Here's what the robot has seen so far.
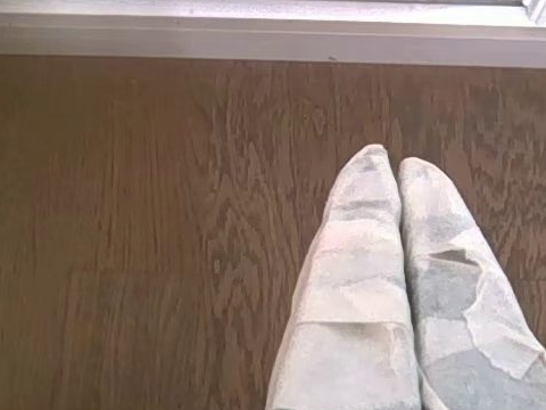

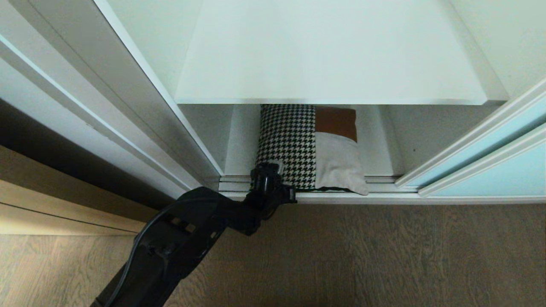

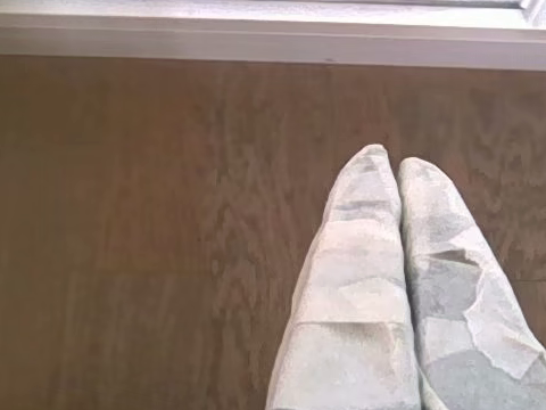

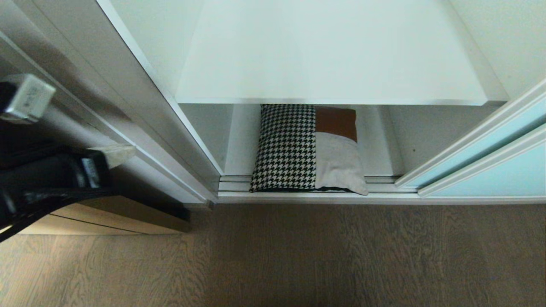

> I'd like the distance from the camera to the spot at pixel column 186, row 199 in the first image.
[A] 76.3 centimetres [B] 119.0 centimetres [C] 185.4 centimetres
[A]
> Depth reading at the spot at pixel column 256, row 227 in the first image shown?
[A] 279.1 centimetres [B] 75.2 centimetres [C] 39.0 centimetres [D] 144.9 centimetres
[B]
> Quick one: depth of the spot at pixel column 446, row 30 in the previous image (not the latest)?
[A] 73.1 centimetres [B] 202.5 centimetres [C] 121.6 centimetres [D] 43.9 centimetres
[A]
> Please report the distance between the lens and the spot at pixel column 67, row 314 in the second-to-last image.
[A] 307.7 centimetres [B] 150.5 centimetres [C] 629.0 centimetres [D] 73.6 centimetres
[D]
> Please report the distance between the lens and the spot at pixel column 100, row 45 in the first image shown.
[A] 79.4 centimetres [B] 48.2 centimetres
[A]
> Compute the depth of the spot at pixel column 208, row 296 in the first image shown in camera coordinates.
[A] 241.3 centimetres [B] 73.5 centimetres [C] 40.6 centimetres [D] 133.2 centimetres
[B]
